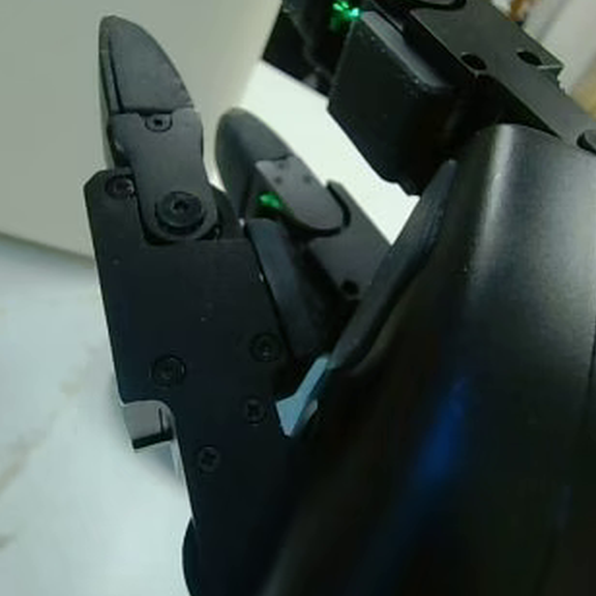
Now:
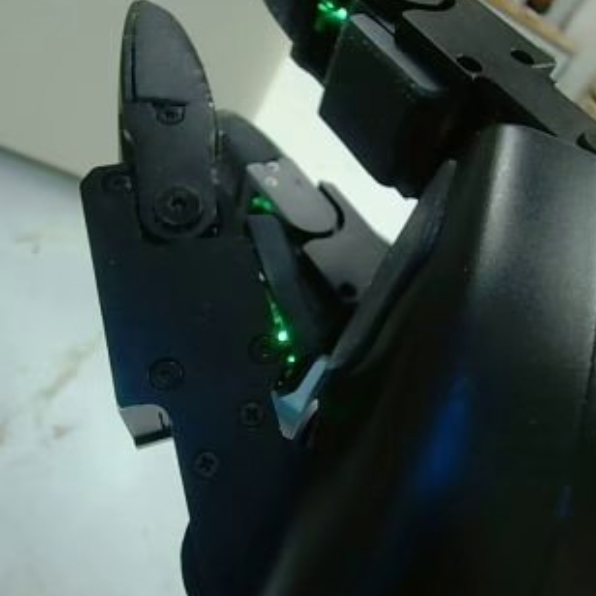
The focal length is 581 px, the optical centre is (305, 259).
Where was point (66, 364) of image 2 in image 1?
[24, 457]
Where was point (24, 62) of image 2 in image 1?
out of view
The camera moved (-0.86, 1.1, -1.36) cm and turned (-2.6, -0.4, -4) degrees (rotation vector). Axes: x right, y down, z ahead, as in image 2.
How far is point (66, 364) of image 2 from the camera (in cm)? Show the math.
Match in image 1: (24, 457)
Lens distortion: small
With the camera's turn undone = (24, 457) rotated by (2.6, 0.4, 4) degrees = (21, 408)
Shift in x = 21 - 66 = -45 px
Pixels from centre = 21 - 305 = -284 px
Depth = (focal length * move right - pixels from centre * move ahead) / shift = (581 * (-0.86) - (-284) * (-1.36)) / (-45) = (-499.66 - 386.24) / (-45) = -885.9 / (-45) = 19.7 cm
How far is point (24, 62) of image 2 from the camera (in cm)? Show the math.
Match in image 1: out of view, so can't triangulate
Depth ≈ 21.9 cm
